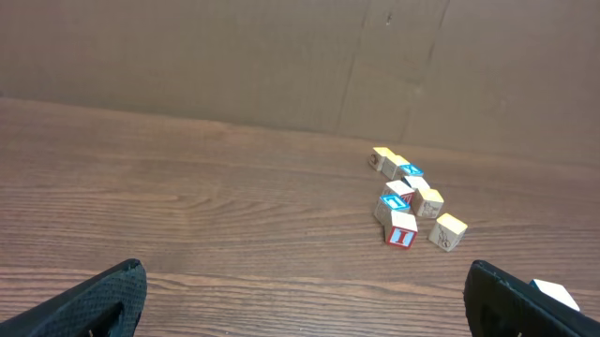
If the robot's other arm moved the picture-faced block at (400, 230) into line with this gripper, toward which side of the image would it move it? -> left
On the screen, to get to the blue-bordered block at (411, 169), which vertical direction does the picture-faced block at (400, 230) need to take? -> up
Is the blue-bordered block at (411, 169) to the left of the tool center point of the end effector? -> no
